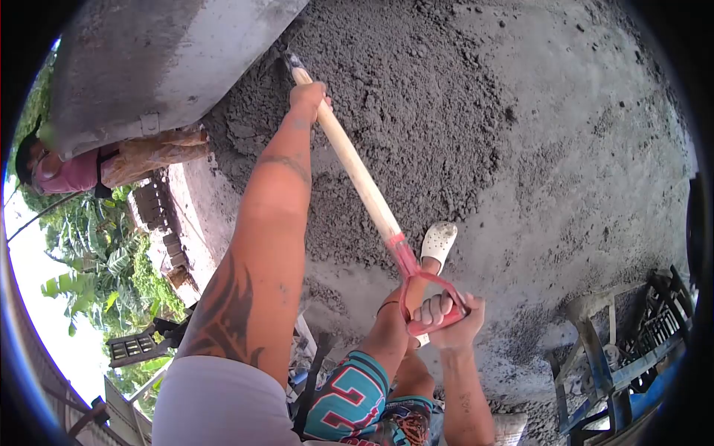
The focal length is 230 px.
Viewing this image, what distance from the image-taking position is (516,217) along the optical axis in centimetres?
80.0

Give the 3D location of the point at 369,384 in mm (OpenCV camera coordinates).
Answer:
(33, 350, 438)

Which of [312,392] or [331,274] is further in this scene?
[331,274]

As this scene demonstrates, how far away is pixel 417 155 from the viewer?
2.243 feet

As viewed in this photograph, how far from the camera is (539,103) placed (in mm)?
587

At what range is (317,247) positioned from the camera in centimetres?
121.7

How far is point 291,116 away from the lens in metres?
0.340

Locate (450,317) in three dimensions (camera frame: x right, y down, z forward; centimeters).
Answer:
(15.7, 14.2, 33.4)

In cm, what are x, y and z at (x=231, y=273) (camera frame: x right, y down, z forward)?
(-10.5, 3.6, 17.5)

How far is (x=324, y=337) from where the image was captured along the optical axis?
0.567m

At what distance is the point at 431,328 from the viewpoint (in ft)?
1.149

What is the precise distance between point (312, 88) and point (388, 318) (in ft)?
1.962

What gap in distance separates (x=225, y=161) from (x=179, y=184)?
5.964ft

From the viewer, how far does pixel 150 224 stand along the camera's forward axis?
1995 millimetres

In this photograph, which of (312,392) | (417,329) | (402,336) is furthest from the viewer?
(402,336)

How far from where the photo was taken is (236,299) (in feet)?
0.518

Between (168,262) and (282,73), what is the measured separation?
9.910ft

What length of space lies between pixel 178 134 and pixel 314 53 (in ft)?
3.861

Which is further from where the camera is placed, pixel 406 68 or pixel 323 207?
pixel 323 207

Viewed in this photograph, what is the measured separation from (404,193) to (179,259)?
9.588ft

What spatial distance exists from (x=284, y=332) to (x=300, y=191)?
174 mm

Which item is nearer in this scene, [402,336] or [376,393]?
[376,393]

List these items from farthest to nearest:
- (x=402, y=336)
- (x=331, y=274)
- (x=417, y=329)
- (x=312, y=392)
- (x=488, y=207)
(x=331, y=274) → (x=488, y=207) → (x=402, y=336) → (x=312, y=392) → (x=417, y=329)
